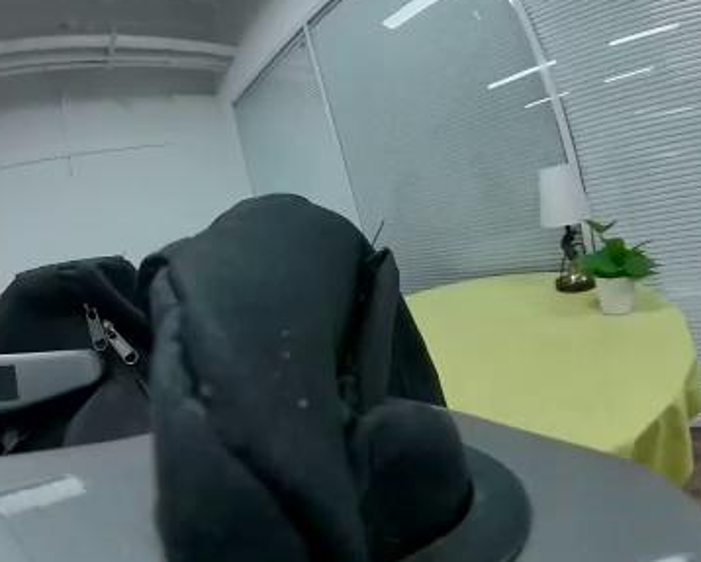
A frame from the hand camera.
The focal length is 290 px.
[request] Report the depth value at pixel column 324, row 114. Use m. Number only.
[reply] 1.61
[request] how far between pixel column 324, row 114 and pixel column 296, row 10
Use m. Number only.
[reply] 0.80
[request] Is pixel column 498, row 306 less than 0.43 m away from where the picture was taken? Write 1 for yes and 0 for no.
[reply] 0
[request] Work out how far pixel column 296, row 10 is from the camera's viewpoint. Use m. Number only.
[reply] 1.46
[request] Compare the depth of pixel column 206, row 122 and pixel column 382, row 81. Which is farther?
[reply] pixel column 206, row 122
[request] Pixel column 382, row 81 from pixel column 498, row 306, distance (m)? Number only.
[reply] 1.19
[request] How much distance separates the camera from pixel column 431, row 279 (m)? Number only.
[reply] 1.47
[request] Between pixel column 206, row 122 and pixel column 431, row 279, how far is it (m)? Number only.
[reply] 2.42
